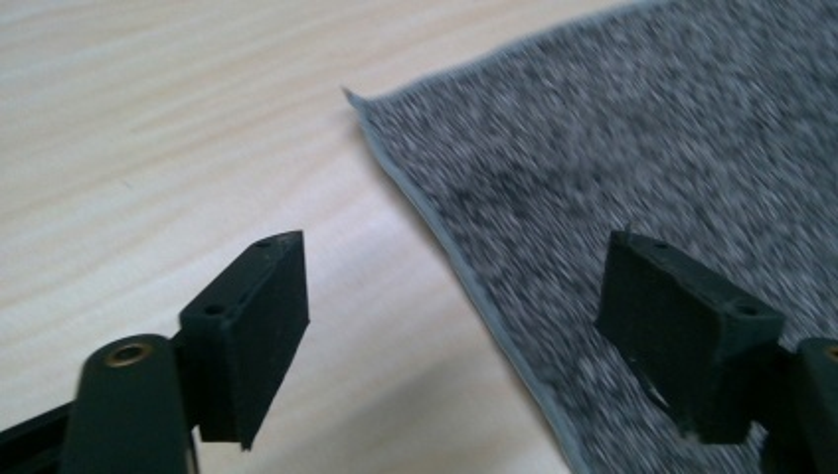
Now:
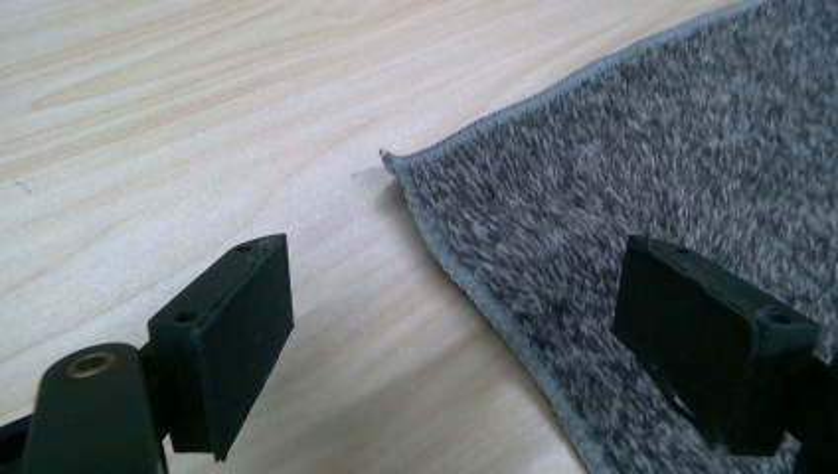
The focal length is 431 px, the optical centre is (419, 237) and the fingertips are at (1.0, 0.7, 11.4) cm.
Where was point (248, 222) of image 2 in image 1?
[275, 205]
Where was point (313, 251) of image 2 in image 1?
[324, 228]
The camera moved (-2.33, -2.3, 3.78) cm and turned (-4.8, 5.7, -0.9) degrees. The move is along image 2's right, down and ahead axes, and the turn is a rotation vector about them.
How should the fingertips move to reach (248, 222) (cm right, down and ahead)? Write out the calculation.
Same point in image 1: (275, 205)
Lens distortion: small
With the camera's turn undone = (275, 205) rotated by (4.8, -5.7, 0.9) degrees = (225, 164)
Disparity in y = 164 - 222 = -58 px
Pixels from centre = 164 - 237 = -73 px
Depth = (focal length * move down - pixels from centre * move ahead) / disparity = (431 * (-2.3) - (-73) * 3.78) / (-58) = (-991.3 - (-275.94)) / (-58) = -715.36 / (-58) = 12.3 cm
Right of the camera = (x - centre x) * depth / focal length = (248 - 419) * 12.3 / 431 = -4.9 cm
Down from the camera = (y - centre y) * depth / focal length = (222 - 237) * 12.3 / 431 = -0.4 cm
From the fingertips = (right, down, depth) - fingertips = (-4.9, -0.4, 12.3) - (1.0, 0.7, 11.4) = (-5.9, -1.1, 0.9) cm
Between the fingers? no
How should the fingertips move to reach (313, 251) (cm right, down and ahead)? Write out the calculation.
Same point in image 1: (324, 228)
Lens distortion: small
With the camera's turn undone = (324, 228) rotated by (4.8, -5.7, 0.9) degrees = (278, 189)
Disparity in y = 189 - 251 = -62 px
Pixels from centre = 189 - 237 = -48 px
Depth = (focal length * move down - pixels from centre * move ahead) / disparity = (431 * (-2.3) - (-48) * 3.78) / (-62) = (-991.3 - (-181.44)) / (-62) = -809.86 / (-62) = 13.1 cm
Right of the camera = (x - centre x) * depth / focal length = (313 - 419) * 13.1 / 431 = -3.2 cm
Down from the camera = (y - centre y) * depth / focal length = (251 - 237) * 13.1 / 431 = 0.4 cm
From the fingertips = (right, down, depth) - fingertips = (-3.2, 0.4, 13.1) - (1.0, 0.7, 11.4) = (-4.2, -0.3, 1.7) cm
Between the fingers? no
